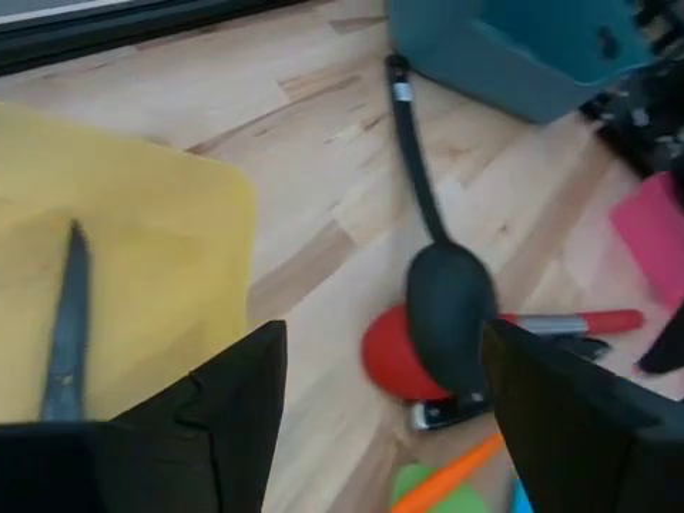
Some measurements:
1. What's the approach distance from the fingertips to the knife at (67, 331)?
107 millimetres
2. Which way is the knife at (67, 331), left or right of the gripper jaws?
left
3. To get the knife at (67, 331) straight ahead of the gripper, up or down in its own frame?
down
